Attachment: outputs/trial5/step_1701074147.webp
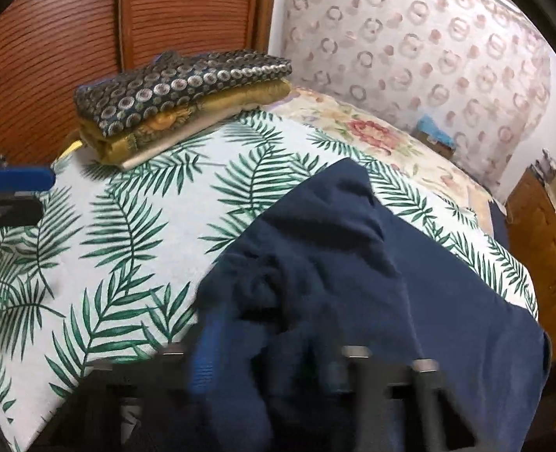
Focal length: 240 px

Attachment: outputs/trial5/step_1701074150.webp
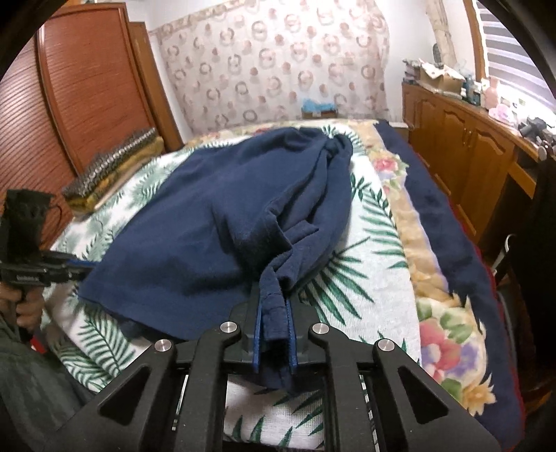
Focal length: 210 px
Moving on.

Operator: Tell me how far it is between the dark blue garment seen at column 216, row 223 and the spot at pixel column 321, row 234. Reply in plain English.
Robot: About 3.4 inches, straight-line.
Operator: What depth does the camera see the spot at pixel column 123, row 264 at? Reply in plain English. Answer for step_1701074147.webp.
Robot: Around 5.9 inches.
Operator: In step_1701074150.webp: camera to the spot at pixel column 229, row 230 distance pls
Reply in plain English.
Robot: Estimated at 6.0 inches.
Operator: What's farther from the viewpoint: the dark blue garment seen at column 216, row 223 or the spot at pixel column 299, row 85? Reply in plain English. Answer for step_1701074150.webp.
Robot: That's the spot at pixel column 299, row 85.
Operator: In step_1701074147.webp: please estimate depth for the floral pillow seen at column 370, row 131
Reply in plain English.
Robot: Roughly 41.1 inches.
